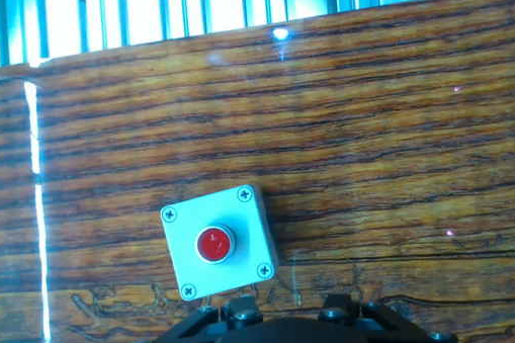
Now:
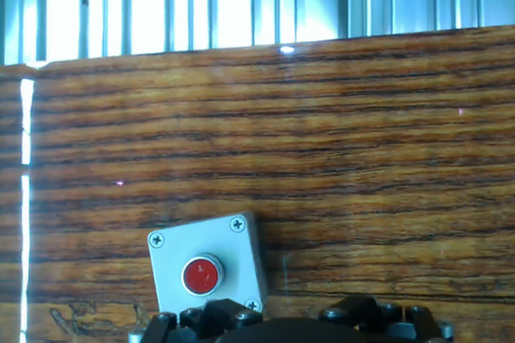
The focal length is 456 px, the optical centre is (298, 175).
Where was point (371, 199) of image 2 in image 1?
[372, 167]
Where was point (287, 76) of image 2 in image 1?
[282, 54]
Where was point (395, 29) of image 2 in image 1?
[382, 1]
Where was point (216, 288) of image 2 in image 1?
[228, 255]
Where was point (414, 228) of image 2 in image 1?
[414, 191]
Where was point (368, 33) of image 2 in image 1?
[357, 7]
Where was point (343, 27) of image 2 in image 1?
[332, 3]
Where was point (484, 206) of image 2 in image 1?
[481, 165]
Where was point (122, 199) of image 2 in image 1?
[133, 185]
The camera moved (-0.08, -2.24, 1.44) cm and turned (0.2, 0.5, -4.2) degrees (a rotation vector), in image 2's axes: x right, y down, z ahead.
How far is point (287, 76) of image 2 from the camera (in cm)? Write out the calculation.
In image 1: (282, 54)
Lens distortion: small
Corrected for the turn = (282, 54) rotated by (-0.2, -0.5, 4.2) degrees = (287, 55)
Parallax in y = 55 - 76 = -21 px
Pixels from centre = 55 - 175 = -120 px
Depth = (focal length * move down - pixels from centre * move ahead) / parallax = (456 * (-2.24) - (-120) * 1.44) / (-21) = (-1021.44 - (-172.8)) / (-21) = -848.64 / (-21) = 40.4 cm
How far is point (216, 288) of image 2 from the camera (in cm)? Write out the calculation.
In image 1: (228, 255)
Lens distortion: small
Corrected for the turn = (228, 255) rotated by (-0.2, -0.5, 4.2) degrees = (218, 251)
Parallax in y = 251 - 288 = -37 px
Pixels from centre = 251 - 175 = 76 px
Depth = (focal length * move down - pixels from centre * move ahead) / parallax = (456 * (-2.24) - 76 * 1.44) / (-37) = (-1021.44 - 109.44) / (-37) = -1130.88 / (-37) = 30.6 cm
